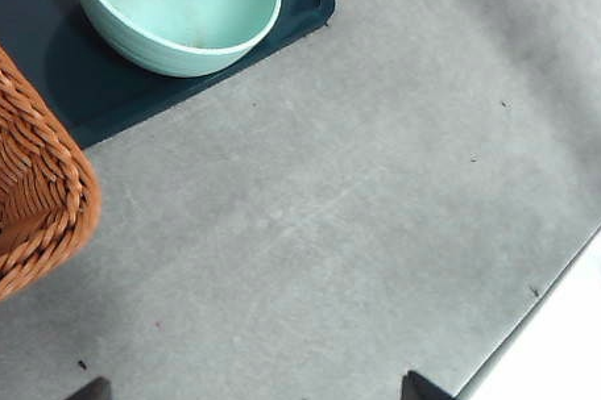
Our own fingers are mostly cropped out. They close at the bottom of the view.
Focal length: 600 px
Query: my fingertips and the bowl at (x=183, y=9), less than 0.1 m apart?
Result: No
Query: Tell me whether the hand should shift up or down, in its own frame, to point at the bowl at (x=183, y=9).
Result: Up
